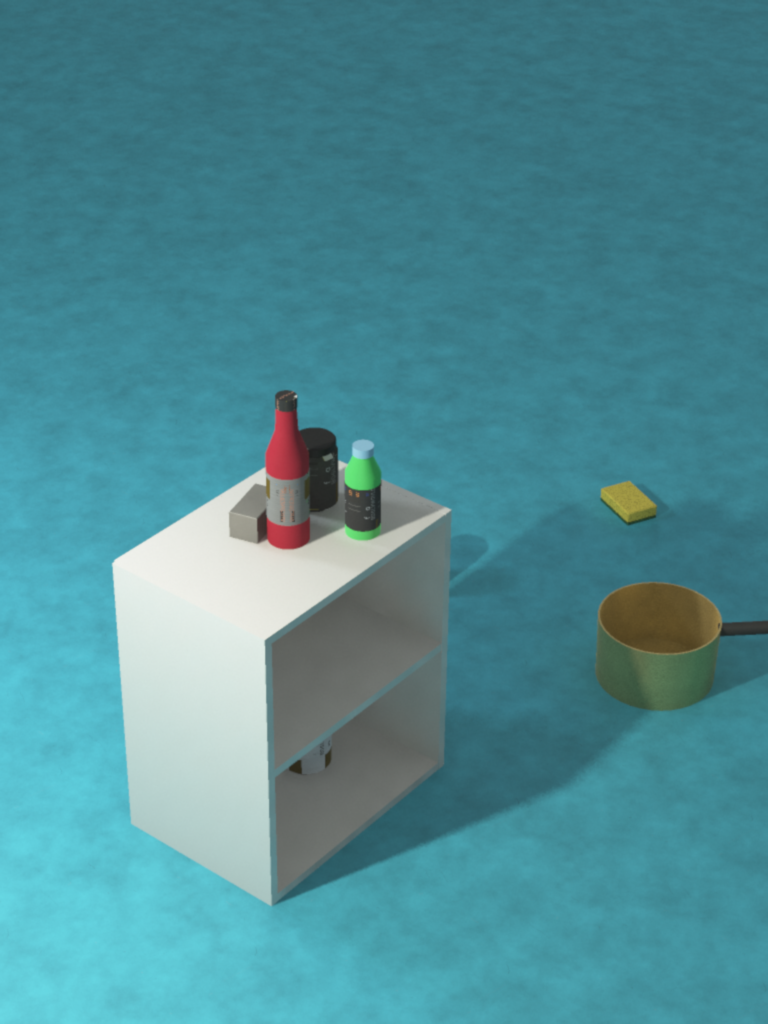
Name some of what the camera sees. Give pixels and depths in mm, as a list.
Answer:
- block (249,516): 3033 mm
- bottle (363,493): 3018 mm

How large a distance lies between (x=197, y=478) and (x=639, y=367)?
0.974m

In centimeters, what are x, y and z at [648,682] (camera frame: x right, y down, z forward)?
(42.2, 27.2, 347.8)

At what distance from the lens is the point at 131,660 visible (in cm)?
308.1

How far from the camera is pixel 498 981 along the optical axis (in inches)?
118.23

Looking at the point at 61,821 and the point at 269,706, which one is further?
the point at 61,821

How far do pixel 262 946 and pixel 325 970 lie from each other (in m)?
0.100

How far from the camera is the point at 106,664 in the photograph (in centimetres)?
359.7

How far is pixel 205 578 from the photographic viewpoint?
2.981 metres

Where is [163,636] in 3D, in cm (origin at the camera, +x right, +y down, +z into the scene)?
(-30.4, 17.2, 300.6)

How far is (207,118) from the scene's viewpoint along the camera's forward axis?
549.9 centimetres

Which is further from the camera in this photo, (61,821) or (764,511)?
(764,511)

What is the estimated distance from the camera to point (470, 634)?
12.060ft

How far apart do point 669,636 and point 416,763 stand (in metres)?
0.546

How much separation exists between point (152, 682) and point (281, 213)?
7.150 ft

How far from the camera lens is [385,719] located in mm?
3410

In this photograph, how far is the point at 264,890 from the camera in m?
3.117

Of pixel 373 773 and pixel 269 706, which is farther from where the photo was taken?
pixel 373 773
